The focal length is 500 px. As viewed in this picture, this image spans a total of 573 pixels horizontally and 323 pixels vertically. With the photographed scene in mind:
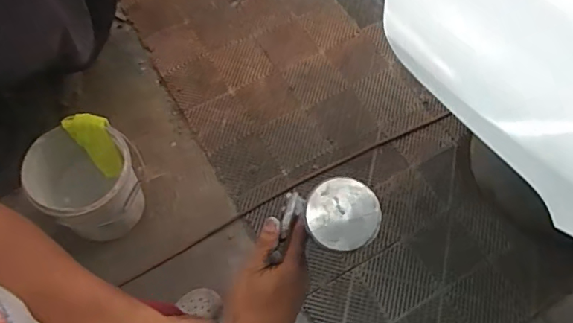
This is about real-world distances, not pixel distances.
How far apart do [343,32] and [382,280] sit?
1.007 metres

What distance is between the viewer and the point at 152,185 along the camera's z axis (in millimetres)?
1706

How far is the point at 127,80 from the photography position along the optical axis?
1871mm

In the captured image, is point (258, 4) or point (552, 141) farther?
point (258, 4)

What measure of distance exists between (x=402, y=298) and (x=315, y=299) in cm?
26.9

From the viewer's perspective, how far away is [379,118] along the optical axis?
72.93 inches

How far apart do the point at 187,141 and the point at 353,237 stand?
1.343 metres

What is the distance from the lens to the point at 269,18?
6.759 ft

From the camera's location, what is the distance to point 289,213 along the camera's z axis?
0.592 m

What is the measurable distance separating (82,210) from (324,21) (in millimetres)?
1227

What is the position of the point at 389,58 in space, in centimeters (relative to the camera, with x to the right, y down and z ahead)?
(40.8, -40.8, 196.8)

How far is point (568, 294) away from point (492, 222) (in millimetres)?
312

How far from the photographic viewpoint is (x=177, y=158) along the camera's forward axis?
1.756 m

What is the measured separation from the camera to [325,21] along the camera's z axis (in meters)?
2.050

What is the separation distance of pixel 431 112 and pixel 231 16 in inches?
35.41

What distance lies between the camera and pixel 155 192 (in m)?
1.694

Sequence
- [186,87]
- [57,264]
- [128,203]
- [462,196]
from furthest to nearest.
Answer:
[186,87]
[462,196]
[128,203]
[57,264]

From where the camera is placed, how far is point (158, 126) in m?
1.802

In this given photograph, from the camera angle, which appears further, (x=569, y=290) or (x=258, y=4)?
(x=258, y=4)

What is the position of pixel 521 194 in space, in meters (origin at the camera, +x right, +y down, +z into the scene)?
(0.740, 0.104, 1.568)

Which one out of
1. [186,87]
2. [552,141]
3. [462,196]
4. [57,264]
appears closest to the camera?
[57,264]

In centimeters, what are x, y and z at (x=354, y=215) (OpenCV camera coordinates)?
(7.2, 5.7, 52.3)

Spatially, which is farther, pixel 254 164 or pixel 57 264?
pixel 254 164
